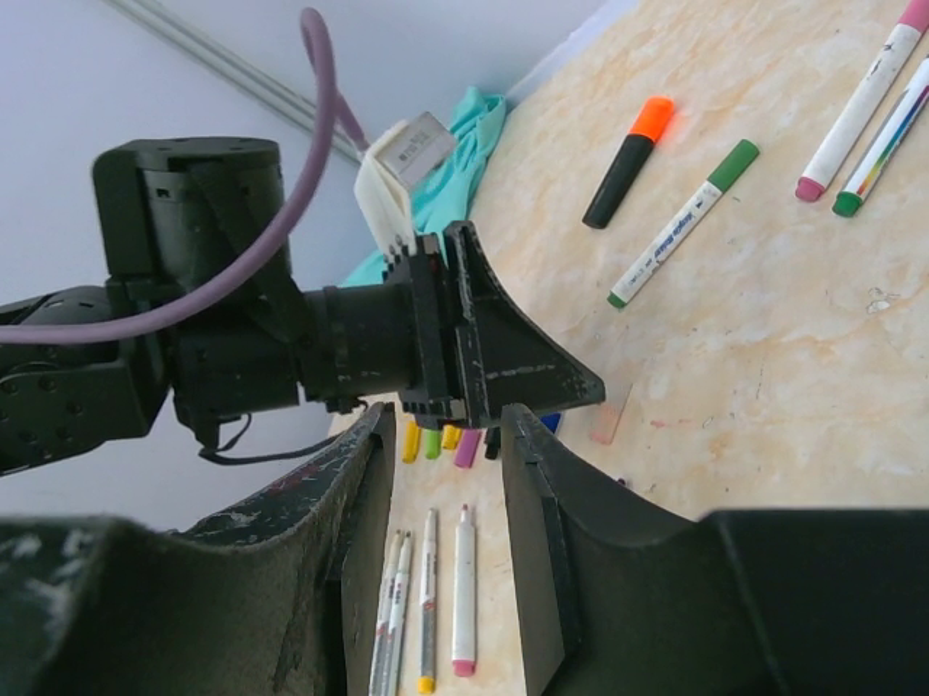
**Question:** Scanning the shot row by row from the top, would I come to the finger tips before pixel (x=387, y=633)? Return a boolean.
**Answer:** True

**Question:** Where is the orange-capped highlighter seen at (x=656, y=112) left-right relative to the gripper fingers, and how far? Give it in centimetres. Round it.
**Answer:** Right 15 centimetres

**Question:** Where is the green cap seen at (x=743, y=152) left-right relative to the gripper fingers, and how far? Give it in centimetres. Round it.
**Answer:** Right 17 centimetres

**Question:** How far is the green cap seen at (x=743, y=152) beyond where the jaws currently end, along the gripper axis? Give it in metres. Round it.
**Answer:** 0.22 metres

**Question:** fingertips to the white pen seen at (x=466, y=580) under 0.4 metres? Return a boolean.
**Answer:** True

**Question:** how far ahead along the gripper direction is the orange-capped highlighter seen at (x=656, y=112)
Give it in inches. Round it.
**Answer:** 13 inches

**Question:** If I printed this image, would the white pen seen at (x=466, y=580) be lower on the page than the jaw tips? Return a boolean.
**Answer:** True

